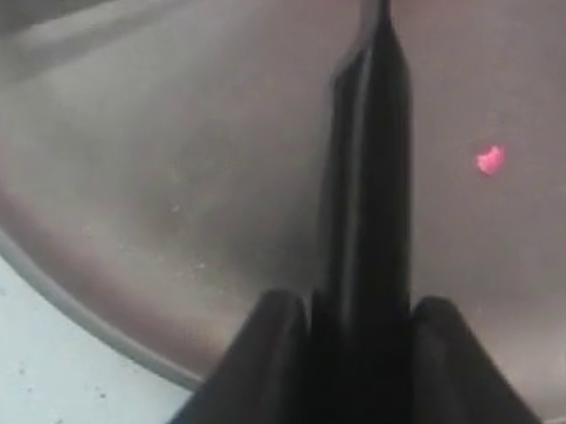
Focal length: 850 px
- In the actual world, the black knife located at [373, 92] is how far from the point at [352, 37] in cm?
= 9.0
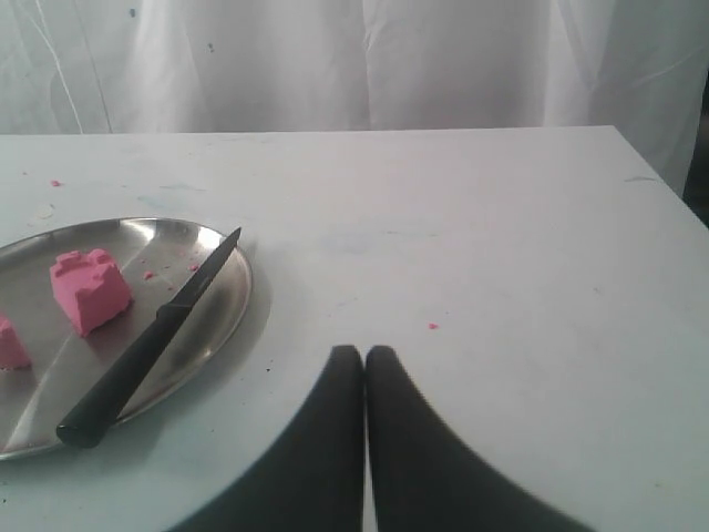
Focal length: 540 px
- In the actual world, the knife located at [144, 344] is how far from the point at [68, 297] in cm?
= 9.3
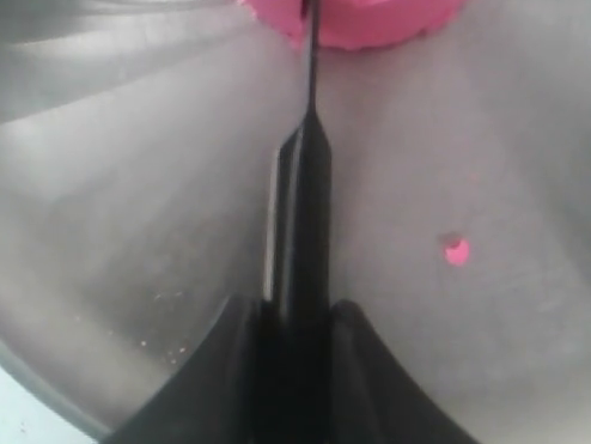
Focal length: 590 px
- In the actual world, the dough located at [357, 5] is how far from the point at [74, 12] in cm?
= 7.5
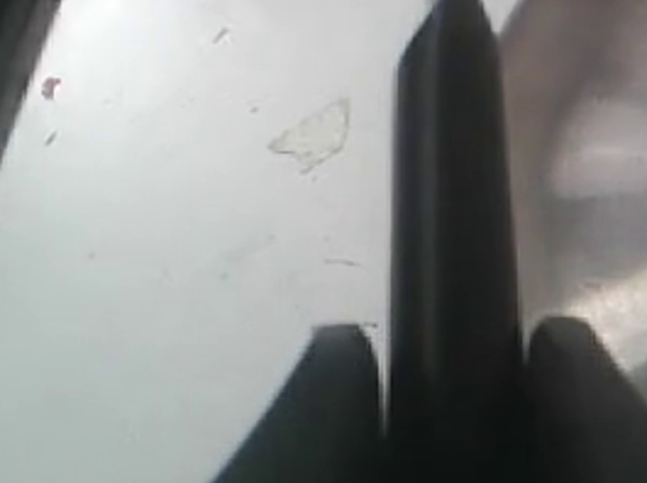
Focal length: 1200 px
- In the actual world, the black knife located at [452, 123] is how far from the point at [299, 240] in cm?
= 29.2
